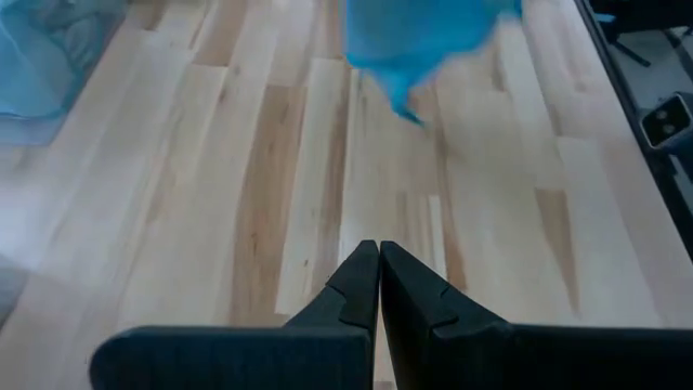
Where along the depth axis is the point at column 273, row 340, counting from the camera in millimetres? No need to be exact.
Its depth is about 34 mm.

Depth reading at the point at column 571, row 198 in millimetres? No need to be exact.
332 mm from the camera.

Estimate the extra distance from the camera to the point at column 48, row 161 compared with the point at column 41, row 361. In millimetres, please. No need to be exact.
by 71 mm

